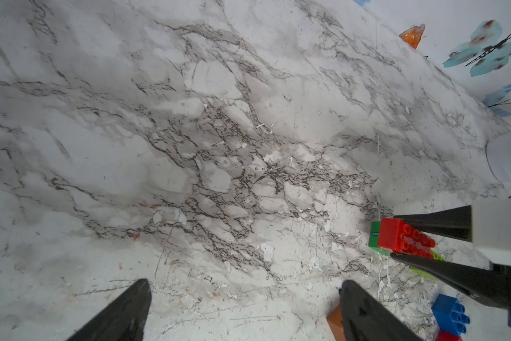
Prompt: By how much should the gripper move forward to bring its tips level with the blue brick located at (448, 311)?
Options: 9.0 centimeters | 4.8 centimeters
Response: 9.0 centimeters

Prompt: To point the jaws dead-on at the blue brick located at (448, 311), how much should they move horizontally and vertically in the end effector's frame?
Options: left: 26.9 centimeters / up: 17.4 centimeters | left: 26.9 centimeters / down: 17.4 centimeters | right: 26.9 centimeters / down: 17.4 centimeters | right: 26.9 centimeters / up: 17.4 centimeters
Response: right: 26.9 centimeters / down: 17.4 centimeters

